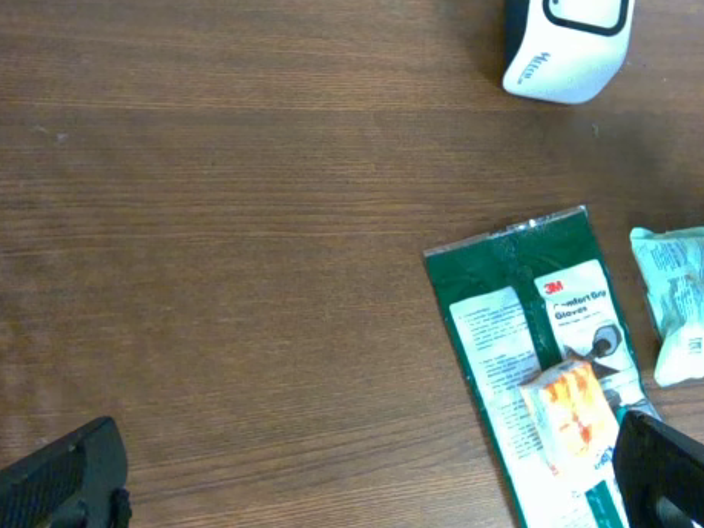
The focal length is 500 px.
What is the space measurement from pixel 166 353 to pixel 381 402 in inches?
5.82

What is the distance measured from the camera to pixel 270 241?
1.188ft

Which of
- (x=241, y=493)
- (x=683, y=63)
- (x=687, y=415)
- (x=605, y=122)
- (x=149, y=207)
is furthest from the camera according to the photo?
(x=683, y=63)

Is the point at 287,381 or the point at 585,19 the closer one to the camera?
the point at 287,381

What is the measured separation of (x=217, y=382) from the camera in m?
0.331

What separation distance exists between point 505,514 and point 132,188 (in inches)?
13.67

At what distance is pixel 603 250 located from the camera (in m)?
0.409

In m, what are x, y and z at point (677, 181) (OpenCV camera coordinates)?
(0.299, -0.075, 0.443)

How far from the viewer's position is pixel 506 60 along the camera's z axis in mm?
418

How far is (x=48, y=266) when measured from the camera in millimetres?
332

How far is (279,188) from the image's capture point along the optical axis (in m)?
0.374

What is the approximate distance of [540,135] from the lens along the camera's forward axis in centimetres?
42.7

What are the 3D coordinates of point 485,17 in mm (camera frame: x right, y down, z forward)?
(121, -224, 448)

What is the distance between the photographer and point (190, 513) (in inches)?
12.18

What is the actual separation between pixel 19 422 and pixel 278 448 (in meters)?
0.156

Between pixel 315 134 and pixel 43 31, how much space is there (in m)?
0.209

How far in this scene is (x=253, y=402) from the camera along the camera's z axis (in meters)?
0.332

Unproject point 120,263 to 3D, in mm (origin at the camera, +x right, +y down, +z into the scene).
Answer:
(-155, 0, 340)

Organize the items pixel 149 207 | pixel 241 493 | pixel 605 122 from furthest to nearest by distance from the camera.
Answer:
pixel 605 122 → pixel 149 207 → pixel 241 493

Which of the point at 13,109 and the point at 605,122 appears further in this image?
the point at 605,122

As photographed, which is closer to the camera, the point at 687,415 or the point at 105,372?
the point at 105,372

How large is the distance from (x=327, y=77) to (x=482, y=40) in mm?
150

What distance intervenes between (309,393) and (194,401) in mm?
75
